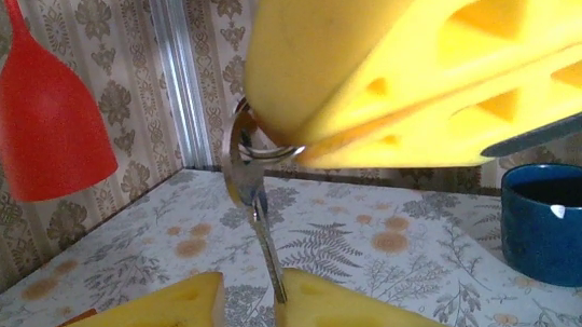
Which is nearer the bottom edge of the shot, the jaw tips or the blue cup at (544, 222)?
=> The jaw tips are closer to the bottom edge than the blue cup at (544, 222).
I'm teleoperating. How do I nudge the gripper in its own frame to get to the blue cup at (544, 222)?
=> It's 25.8 cm right, 15.0 cm down and 21.9 cm forward.
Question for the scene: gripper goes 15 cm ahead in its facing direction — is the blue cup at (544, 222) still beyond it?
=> yes
